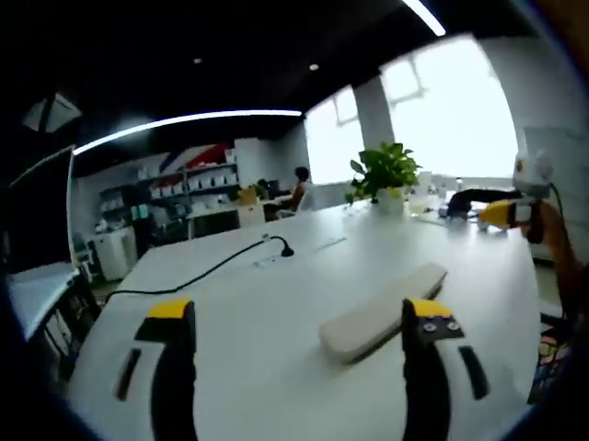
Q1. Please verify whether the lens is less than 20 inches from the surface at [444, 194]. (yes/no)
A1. no

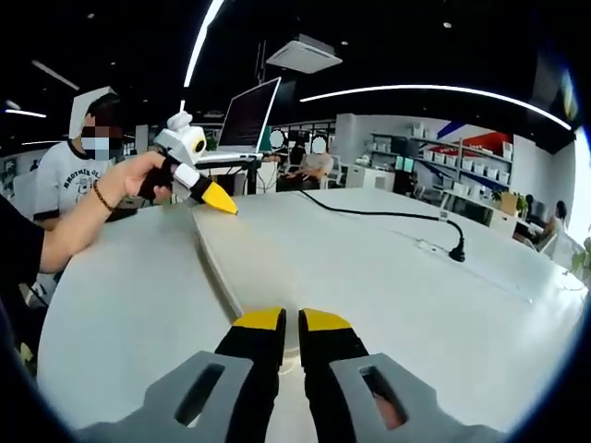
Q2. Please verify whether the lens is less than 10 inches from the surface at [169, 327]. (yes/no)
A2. yes

